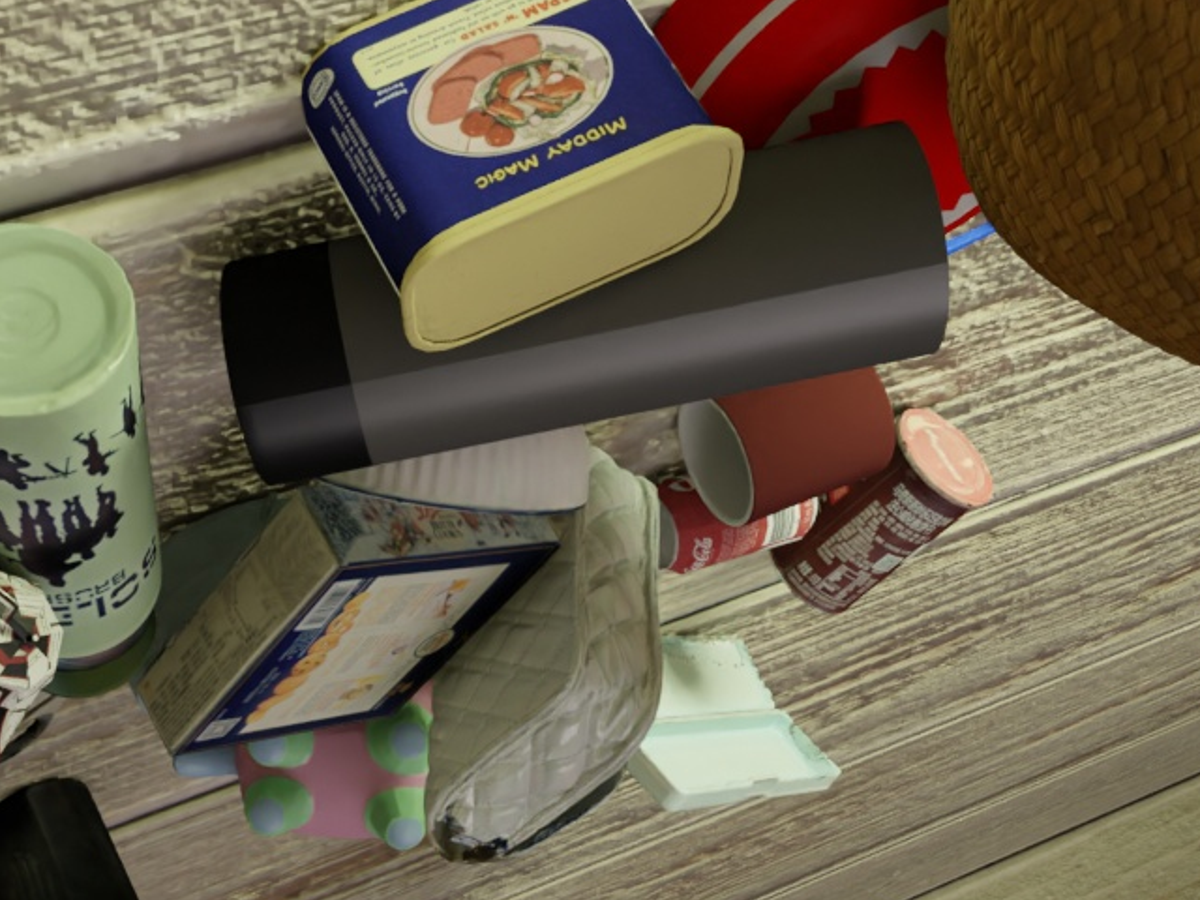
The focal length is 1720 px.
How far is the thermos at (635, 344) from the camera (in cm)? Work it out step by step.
Edges: (227, 377), (938, 234)
Real size parallel to the image plane ≈ 25.7 cm
Apparent size = √((938 - 227)² + (377 - 234)²) = 725 px
Distance = focal length × real size / apparent size = 1720 × 25.7 / 725 = 61.0 cm
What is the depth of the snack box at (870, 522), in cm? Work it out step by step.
Edges: (966, 434), (801, 600)
Real size parallel to the image plane ≈ 14.2 cm
Apparent size = √((966 - 801)² + (600 - 434)²) = 234 px
Distance = focal length × real size / apparent size = 1720 × 14.2 / 234 = 104.4 cm
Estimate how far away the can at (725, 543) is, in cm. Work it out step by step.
Edges: (661, 520), (819, 511)
Real size parallel to the image plane ≈ 8.9 cm
Apparent size = √((819 - 661)² + (520 - 511)²) = 158 px
Distance = focal length × real size / apparent size = 1720 × 8.9 / 158 = 96.9 cm
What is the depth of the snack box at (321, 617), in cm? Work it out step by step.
Edges: (155, 615), (560, 537)
Real size parallel to the image plane ≈ 18.3 cm
Apparent size = √((560 - 155)² + (615 - 537)²) = 412 px
Distance = focal length × real size / apparent size = 1720 × 18.3 / 412 = 76.4 cm
